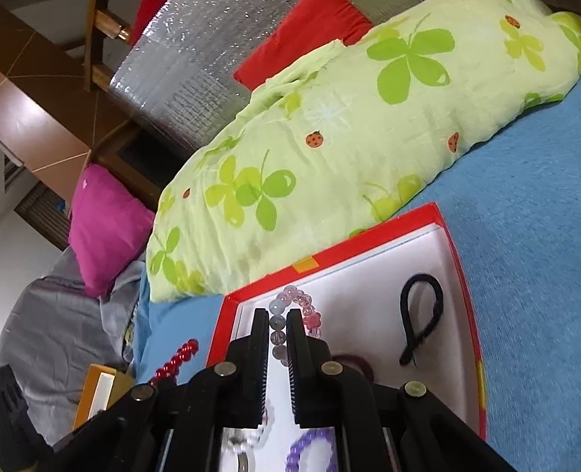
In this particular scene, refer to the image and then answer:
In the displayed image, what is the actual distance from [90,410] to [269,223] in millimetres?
675

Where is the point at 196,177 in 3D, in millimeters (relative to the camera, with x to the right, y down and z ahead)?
(-156, -100, 428)

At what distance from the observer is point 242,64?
710 millimetres

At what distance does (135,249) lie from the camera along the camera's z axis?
724 mm

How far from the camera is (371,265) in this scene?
22.9 centimetres

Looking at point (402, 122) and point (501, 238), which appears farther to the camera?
point (402, 122)

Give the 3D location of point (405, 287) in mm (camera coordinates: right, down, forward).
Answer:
(84, 37, 183)

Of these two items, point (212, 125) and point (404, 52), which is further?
point (212, 125)

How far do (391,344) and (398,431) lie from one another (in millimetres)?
126

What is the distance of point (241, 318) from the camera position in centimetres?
32.2

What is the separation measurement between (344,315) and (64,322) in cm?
88.7

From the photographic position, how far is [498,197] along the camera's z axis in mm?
174

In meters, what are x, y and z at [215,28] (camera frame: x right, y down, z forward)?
(-0.212, -0.631, 0.617)

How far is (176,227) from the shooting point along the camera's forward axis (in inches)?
16.07

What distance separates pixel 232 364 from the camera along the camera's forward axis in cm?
7.8

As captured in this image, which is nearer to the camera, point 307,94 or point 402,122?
point 402,122

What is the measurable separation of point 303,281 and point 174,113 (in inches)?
34.05

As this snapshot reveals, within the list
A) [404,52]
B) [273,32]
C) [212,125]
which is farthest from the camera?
[212,125]

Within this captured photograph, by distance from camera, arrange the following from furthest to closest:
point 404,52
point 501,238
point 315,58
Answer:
point 315,58 > point 404,52 > point 501,238

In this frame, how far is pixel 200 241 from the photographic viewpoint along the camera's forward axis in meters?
0.377

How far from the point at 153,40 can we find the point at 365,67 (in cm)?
79.3

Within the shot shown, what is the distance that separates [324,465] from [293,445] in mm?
33

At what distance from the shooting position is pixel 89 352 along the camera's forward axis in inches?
22.94
